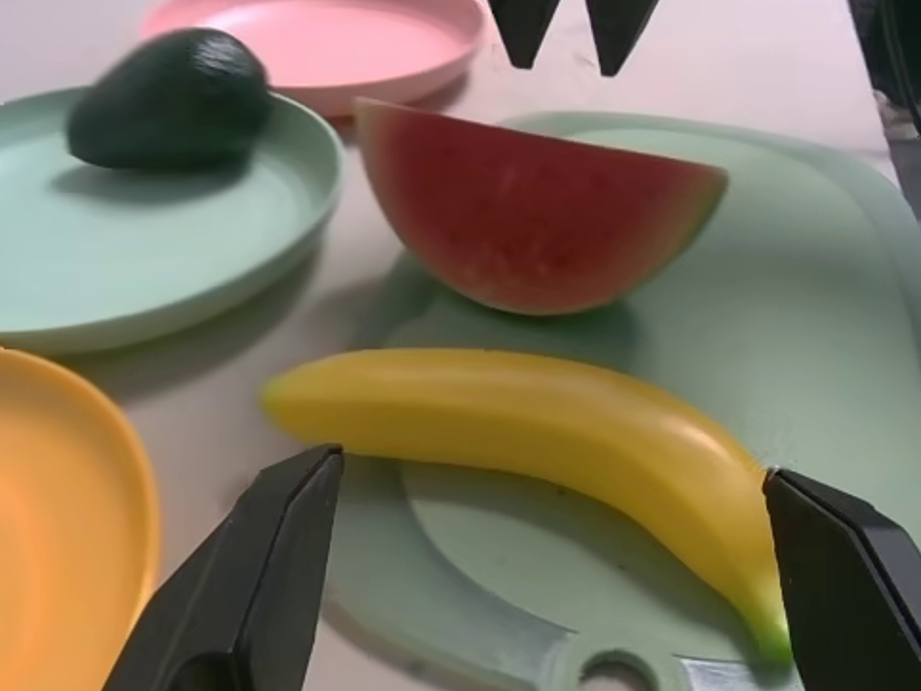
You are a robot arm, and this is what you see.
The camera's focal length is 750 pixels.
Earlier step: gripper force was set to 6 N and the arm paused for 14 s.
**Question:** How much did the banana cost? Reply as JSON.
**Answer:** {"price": null, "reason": "can't tell from the photo"}

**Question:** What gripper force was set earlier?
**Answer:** 6 N

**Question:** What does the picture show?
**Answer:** A close view from a gripper shows a yellow banana and a watermelon slice by a green cutting board, with a dark avocado on a green plate and pink and orange plates nearby.

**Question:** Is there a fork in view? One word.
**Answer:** No

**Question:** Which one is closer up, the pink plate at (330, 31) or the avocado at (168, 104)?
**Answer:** the avocado

